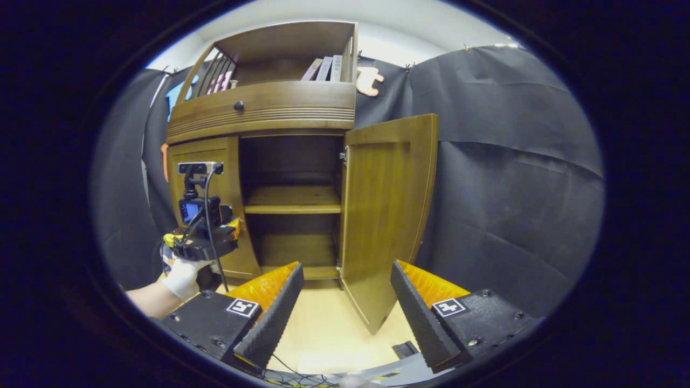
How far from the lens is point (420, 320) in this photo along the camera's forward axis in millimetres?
67

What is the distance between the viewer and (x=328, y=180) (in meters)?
0.829

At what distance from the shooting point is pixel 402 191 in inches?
8.04

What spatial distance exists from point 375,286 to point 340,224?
0.785ft

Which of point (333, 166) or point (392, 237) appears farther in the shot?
point (333, 166)

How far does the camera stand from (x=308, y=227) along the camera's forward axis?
868 millimetres

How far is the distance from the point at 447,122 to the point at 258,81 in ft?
3.321

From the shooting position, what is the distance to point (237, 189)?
0.389 meters

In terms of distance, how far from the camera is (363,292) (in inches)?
13.77

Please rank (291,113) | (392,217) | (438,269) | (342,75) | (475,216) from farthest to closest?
(438,269)
(475,216)
(342,75)
(291,113)
(392,217)

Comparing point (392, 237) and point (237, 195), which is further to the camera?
point (237, 195)

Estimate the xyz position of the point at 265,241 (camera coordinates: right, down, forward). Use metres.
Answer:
(-0.380, 0.233, 0.726)

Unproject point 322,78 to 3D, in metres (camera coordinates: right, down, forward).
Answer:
(-0.091, -0.527, 0.514)

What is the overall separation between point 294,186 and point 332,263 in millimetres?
387

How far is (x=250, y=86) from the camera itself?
30.1 centimetres

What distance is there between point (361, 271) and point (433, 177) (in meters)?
0.299

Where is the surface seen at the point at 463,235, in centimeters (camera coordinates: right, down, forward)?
(59.6, 21.3, 70.8)

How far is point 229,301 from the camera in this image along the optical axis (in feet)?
0.207

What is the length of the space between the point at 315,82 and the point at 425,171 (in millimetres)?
380

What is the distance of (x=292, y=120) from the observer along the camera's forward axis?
1.170ft

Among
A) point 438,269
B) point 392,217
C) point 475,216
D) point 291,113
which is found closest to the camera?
point 392,217

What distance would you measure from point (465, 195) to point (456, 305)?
832 mm

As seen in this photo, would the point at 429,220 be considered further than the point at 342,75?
Yes
